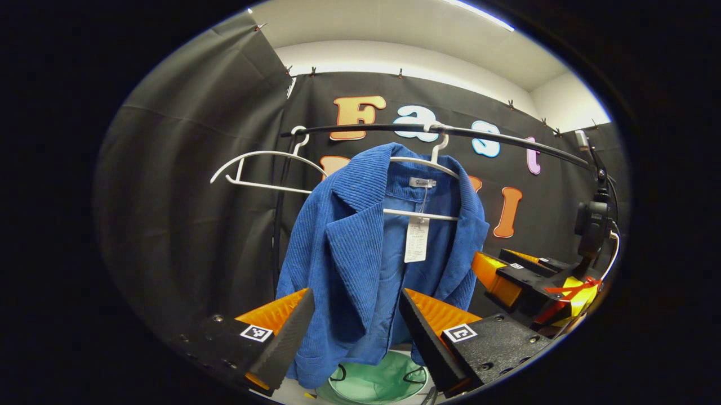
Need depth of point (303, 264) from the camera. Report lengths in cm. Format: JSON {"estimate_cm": 21.5}
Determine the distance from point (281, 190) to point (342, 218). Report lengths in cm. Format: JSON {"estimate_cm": 27.4}
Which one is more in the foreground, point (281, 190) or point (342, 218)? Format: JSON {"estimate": "point (342, 218)"}
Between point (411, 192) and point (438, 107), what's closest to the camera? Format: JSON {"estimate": "point (411, 192)"}
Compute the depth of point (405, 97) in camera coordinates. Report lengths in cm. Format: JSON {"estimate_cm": 78.2}
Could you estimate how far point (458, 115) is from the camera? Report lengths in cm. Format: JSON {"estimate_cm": 74.8}
